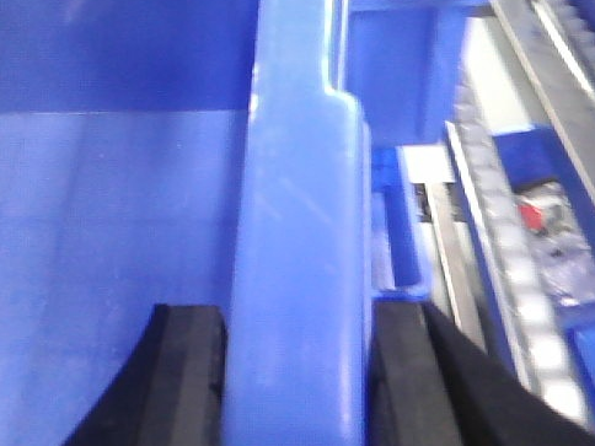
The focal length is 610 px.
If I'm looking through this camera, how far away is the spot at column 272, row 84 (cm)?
11.5 centimetres
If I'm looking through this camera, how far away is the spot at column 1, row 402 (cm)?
26.7 centimetres
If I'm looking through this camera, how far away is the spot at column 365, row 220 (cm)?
10.9 centimetres
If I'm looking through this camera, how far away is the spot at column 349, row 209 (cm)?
10.7 centimetres
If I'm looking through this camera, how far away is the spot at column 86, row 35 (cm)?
27.2 centimetres
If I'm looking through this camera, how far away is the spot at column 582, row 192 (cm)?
53.9 centimetres
